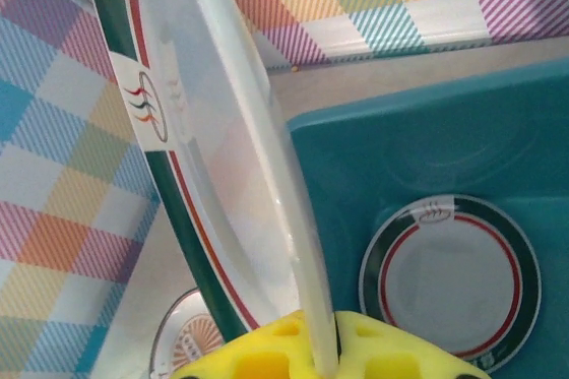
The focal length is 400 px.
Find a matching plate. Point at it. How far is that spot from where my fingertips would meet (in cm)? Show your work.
Where the fingertips would meet: at (326, 333), depth: about 9.3 cm
Matching plate: at (448, 278), depth: about 39.8 cm
Ahead = object depth - fingertip depth = 39.8 - 9.3 = 30.5 cm
Right of the fingertips: about 12.7 cm
Down from the fingertips: about 6.1 cm
Total distance = sqrt(ahead^2 + right^2 + down^2) = sqrt(30.5^2 + 12.7^2 + 6.1^2) = 33.6 cm
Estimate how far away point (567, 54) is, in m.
0.43
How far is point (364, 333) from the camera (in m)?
0.08
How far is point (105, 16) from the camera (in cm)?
16.5
